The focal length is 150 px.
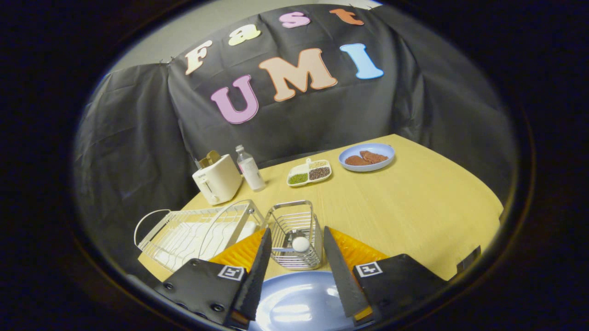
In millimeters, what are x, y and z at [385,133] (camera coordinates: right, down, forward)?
(467, -232, 682)

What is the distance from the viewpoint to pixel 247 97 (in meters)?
0.716

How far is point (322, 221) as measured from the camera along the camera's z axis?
31.7 cm

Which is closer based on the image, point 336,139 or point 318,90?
point 318,90

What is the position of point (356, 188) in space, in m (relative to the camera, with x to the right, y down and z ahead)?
(0.157, 0.051, 0.380)

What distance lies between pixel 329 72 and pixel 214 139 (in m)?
0.821

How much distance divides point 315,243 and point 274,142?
28.22 inches

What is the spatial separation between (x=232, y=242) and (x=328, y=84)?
81.3 cm

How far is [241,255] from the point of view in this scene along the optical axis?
9.2 centimetres

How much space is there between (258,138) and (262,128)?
0.226 ft

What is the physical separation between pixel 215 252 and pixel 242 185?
1.237 ft

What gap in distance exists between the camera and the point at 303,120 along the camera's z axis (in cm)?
74.4

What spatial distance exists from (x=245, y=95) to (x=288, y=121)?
0.997 ft

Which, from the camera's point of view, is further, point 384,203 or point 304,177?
point 304,177

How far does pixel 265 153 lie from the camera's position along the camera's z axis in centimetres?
86.6

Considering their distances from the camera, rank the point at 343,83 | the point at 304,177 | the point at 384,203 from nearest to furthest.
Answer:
the point at 384,203 → the point at 304,177 → the point at 343,83

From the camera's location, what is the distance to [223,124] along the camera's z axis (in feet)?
2.629

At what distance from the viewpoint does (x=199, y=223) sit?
43.5 cm

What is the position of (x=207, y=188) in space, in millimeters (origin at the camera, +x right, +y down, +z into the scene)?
(-336, 72, 490)

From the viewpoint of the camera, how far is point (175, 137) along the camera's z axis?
78.0 cm

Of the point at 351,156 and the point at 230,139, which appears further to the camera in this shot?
the point at 230,139

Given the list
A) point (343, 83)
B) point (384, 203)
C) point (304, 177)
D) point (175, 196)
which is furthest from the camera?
point (175, 196)

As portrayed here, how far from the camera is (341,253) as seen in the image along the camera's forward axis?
0.303ft
